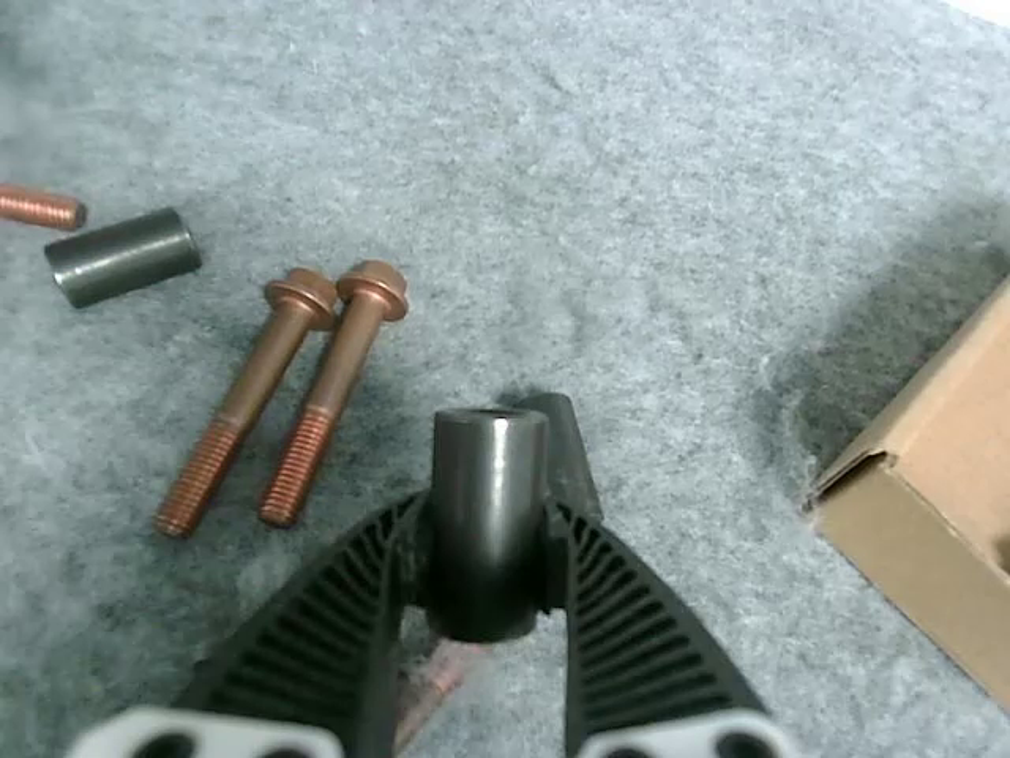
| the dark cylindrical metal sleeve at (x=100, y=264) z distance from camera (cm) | 18 |
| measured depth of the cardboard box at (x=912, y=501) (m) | 0.16 |
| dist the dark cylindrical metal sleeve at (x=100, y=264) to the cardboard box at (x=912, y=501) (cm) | 20 |
